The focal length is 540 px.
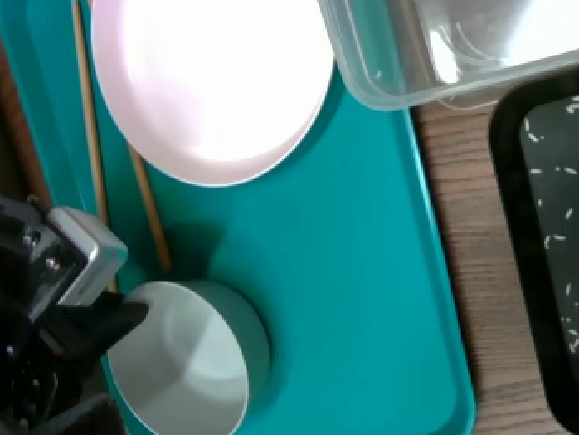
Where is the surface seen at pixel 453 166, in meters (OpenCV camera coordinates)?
(0.096, -0.030, 0.304)

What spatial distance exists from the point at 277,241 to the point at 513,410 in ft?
0.614

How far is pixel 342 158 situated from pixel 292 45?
3.00 inches

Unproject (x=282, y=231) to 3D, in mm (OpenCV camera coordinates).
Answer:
(-3, 10, 371)

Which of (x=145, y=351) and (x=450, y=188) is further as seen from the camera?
(x=145, y=351)

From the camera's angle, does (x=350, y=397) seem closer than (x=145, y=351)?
Yes

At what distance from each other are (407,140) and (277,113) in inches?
3.58

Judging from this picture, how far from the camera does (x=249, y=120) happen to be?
0.365 metres

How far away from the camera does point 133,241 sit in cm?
44.3

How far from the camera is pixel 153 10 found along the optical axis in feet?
1.276

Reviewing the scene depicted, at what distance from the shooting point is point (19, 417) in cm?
32.3

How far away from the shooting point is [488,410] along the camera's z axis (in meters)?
0.317

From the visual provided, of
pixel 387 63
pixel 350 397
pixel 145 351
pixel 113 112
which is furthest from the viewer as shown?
pixel 145 351

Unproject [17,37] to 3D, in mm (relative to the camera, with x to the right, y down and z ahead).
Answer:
(-205, -138, 455)

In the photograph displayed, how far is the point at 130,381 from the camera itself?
435mm

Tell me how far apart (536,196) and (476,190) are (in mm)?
34

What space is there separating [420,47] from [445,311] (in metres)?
0.157

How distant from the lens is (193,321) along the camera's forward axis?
0.419 meters

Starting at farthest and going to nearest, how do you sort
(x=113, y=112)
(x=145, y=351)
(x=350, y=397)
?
(x=145, y=351) > (x=113, y=112) > (x=350, y=397)

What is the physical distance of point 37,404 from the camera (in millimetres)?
313

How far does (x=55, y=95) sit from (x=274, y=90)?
202mm

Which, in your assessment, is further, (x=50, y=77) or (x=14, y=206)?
(x=50, y=77)

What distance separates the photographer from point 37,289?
12.05 inches
